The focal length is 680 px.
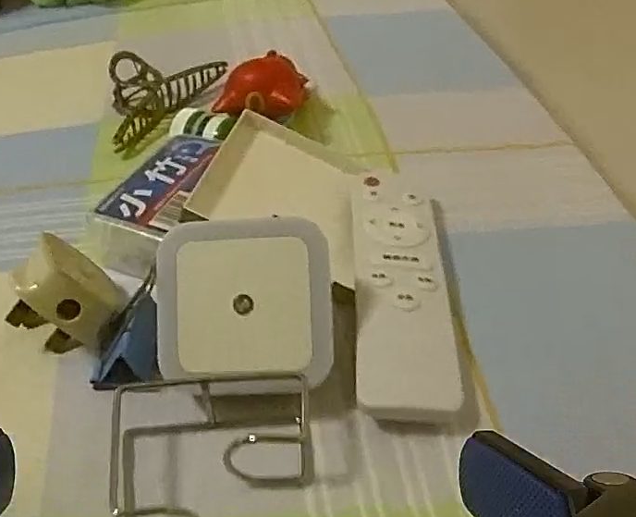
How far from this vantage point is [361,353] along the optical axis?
26.0cm

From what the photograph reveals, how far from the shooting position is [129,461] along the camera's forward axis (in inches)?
9.63

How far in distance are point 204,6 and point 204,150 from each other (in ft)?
0.98

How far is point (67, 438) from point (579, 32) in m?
0.36

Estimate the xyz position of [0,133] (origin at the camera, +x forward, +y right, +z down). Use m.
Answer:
(0.439, -0.218, -0.088)

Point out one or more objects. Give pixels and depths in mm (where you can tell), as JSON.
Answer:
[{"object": "beige plug adapter", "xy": [57, 299], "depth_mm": 261}, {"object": "blue-labelled box", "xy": [150, 198], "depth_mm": 319}, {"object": "white remote", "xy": [398, 296], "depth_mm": 282}, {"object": "red toy", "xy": [267, 86], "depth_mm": 391}, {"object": "white square night light", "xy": [245, 302], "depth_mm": 253}, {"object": "wire hook rack", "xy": [205, 457]}]

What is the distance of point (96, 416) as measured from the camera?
260mm

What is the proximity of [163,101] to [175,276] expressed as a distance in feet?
0.69

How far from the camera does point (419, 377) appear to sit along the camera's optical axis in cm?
25.4

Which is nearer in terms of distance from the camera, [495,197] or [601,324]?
[601,324]

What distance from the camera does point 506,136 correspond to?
41.2 cm

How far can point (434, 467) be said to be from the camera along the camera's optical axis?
9.51 inches

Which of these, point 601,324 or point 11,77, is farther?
point 11,77

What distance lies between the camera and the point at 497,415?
0.850 ft

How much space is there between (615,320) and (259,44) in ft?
1.14

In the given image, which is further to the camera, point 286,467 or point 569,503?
point 286,467

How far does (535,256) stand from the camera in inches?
12.91

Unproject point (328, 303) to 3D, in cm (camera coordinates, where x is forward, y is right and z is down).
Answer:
(25.3, 0.4, 1.7)
